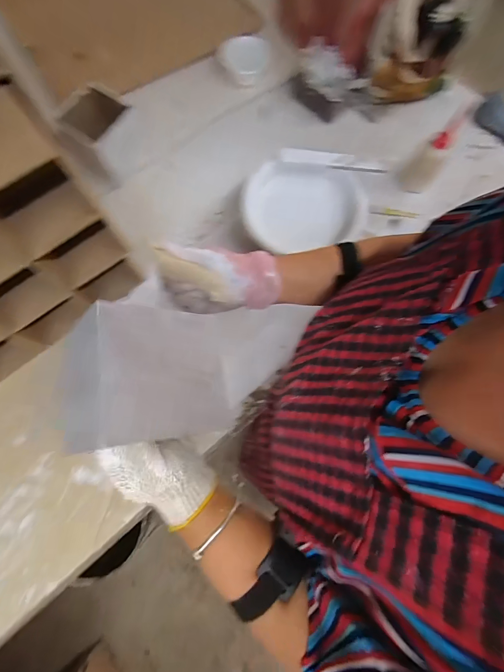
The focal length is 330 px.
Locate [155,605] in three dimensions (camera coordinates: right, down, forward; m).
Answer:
(-0.359, 1.008, 1.234)

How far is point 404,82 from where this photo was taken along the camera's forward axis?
72.5 cm

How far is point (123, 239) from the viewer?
513mm

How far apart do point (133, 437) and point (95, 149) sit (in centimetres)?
61.2

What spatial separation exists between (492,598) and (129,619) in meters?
1.48

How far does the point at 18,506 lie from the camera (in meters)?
0.56

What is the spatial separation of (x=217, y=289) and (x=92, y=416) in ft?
0.67

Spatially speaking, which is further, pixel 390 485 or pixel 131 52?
pixel 131 52

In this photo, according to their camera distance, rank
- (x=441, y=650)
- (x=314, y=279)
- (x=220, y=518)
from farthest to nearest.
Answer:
(x=314, y=279) > (x=220, y=518) > (x=441, y=650)

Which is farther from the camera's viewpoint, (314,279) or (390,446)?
(314,279)

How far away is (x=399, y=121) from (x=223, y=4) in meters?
0.51

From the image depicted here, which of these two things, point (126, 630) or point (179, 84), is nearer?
point (179, 84)

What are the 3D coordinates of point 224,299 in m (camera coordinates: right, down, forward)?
(-0.032, -0.043, 0.393)

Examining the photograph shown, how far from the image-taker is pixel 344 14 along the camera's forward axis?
0.62 m

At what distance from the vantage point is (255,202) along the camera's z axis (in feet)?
2.20

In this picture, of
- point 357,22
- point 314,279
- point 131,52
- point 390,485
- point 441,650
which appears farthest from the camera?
point 131,52

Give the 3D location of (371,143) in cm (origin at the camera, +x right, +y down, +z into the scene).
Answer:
(30.7, -49.6, 84.8)

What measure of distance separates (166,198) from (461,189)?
634 millimetres

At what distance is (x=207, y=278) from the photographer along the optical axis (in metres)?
0.38

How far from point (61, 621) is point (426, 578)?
140.4cm

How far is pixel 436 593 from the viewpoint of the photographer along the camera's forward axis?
0.14 meters

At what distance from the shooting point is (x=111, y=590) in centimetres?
116.1

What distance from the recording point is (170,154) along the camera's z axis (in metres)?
0.70
